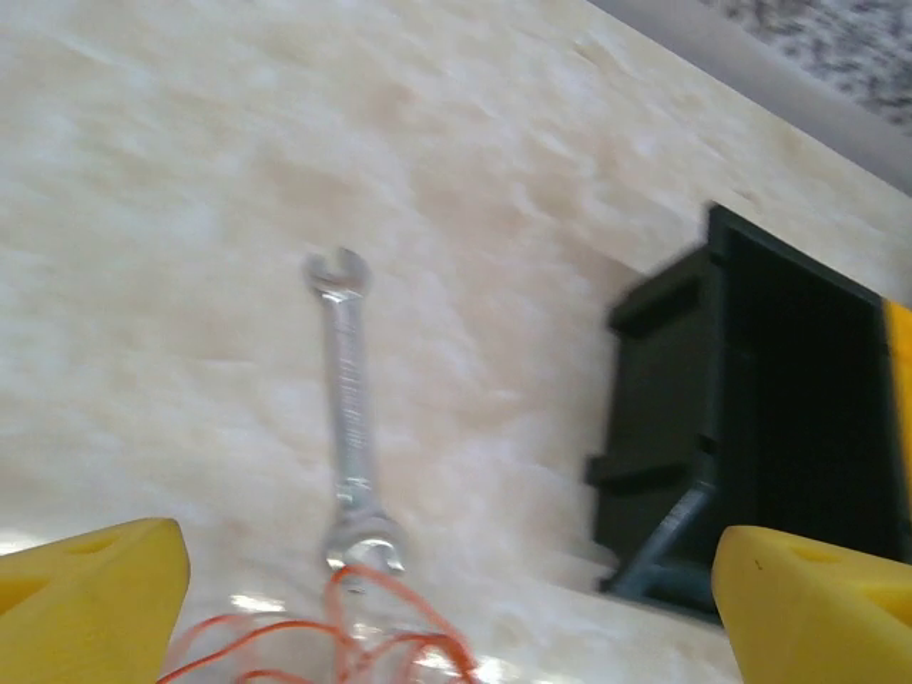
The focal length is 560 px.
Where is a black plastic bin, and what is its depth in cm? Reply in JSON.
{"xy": [755, 413], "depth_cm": 32.8}
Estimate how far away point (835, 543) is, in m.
0.258
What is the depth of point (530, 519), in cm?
26.0
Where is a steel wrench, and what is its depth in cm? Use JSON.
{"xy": [365, 537], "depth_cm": 22.5}
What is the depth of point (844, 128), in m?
0.482
